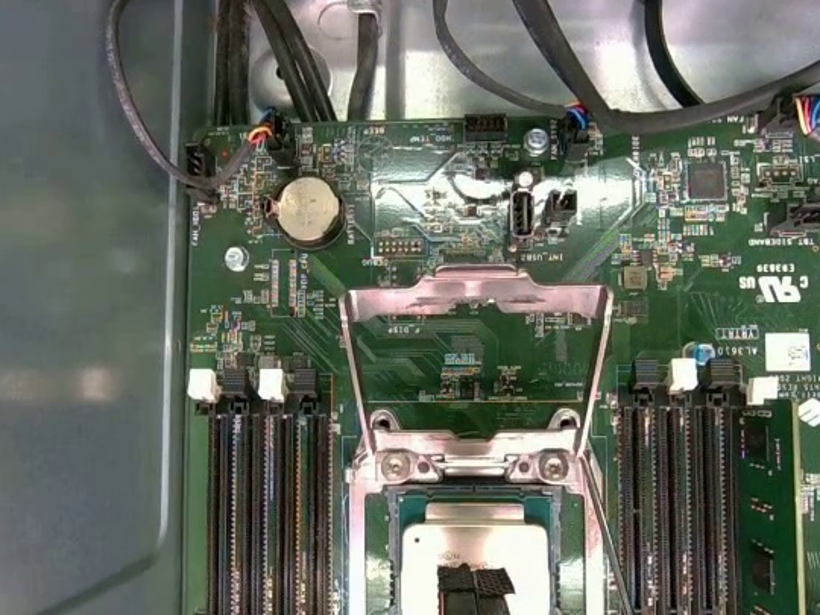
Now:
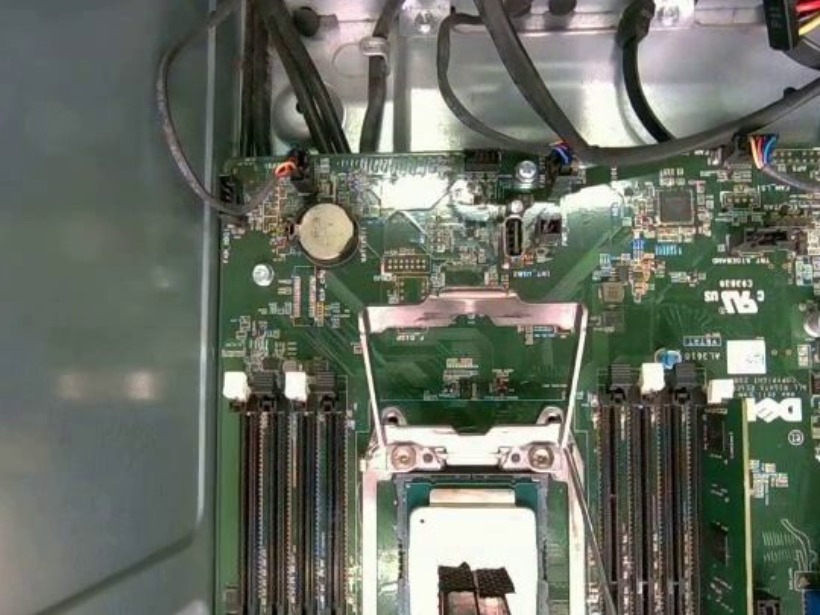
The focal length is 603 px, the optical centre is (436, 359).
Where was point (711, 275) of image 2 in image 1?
[747, 259]
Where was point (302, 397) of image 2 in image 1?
[279, 397]
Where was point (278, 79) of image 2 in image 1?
[257, 42]
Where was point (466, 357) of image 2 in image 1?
[468, 352]
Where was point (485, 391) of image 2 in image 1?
[489, 390]
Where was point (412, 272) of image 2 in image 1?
[406, 255]
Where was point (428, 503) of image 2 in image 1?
[424, 519]
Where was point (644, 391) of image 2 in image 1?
[673, 390]
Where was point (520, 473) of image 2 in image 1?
[529, 484]
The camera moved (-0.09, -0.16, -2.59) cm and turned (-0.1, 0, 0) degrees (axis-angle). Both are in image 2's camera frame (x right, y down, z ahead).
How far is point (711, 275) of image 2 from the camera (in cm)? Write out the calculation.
Match in image 1: (747, 259)
Lens distortion: small
With the camera's turn undone = (747, 259) rotated by (0.1, 0, 0) degrees = (747, 258)
Parallax in x = 747 - 711 = 36 px
Pixels from centre = 747 - 436 = 311 px
Depth = (focal length * move right - pixels from centre * move ahead) / parallax = (603 * (-0.09) - 311 * (-2.59)) / 36 = (-54.27 - (-805.49)) / 36 = 751.22 / 36 = 20.9 cm
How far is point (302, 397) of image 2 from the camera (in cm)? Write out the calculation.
Match in image 1: (279, 397)
Lens distortion: small
With the camera's turn undone = (279, 397) rotated by (0.1, 0, 0) degrees = (279, 396)
Parallax in x = 279 - 302 = -23 px
Pixels from centre = 279 - 436 = -157 px
Depth = (focal length * move right - pixels from centre * move ahead) / parallax = (603 * (-0.09) - (-157) * (-2.59)) / (-23) = (-54.27 - 406.63) / (-23) = -460.9 / (-23) = 20.0 cm
